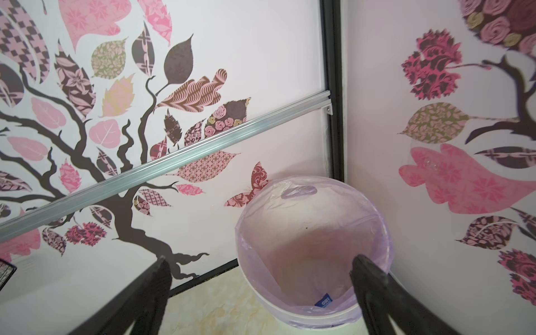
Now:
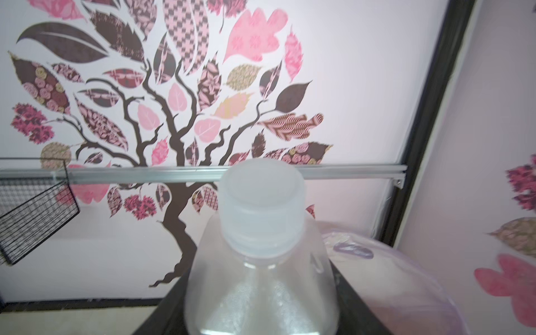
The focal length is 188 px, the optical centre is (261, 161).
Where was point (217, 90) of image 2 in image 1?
[88, 86]
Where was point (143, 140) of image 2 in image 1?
[42, 172]
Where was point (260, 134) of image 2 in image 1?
[168, 116]
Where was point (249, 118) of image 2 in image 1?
[146, 103]
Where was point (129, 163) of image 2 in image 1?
[43, 201]
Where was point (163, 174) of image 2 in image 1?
[88, 196]
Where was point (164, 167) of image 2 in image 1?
[84, 189]
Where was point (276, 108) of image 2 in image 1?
[169, 81]
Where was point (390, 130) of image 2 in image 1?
[303, 59]
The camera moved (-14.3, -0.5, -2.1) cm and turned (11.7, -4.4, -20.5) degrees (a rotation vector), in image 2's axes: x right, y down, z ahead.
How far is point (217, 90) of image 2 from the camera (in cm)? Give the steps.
Same point in image 1: (88, 86)
Lens distortion: small, but non-square pixels can throw off triangulation
Depth by eye ~ 42.1 cm
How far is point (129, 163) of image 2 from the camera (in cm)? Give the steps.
Same point in image 1: (43, 201)
Lens distortion: small
With the camera's turn undone = (43, 201) rotated by (-11.7, 4.4, 20.5) degrees = (63, 163)
Disparity in x = 63 - 129 = -66 px
Pixels from centre = 63 - 261 = -198 px
Depth = (focal length * move right - pixels from centre * move ahead) / disparity = (188 * (-14.3) - (-198) * (-2.1)) / (-66) = (-2688.4 - 415.8) / (-66) = -3104.2 / (-66) = 47.0 cm
